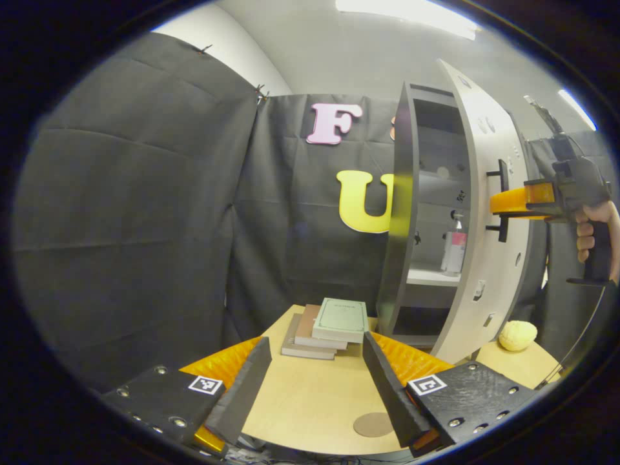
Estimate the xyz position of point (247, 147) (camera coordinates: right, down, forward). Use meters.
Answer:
(-0.357, -0.547, 1.045)

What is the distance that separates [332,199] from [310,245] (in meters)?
0.273

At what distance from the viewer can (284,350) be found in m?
0.553

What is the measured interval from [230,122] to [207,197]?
1.650 ft

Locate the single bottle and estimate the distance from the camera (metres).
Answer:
(454, 248), 0.485 metres

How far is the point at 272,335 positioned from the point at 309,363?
8.06 inches

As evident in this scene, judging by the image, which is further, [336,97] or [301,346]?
[336,97]

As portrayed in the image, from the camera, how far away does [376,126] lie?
0.965 m

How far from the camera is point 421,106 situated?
0.470m

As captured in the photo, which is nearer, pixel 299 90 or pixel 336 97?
pixel 336 97

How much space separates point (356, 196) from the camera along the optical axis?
37.51 inches

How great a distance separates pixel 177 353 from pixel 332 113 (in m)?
1.616

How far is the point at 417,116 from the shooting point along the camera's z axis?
56.7 cm

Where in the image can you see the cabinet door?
(485, 226)

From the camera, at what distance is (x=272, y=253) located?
39.92 inches

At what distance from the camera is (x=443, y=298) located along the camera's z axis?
665 mm

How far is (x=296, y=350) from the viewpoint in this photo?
0.551 m

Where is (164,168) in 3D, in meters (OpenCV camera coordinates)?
(-0.583, -0.289, 0.636)

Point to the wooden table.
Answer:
(305, 401)

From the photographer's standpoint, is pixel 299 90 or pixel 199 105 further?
pixel 299 90
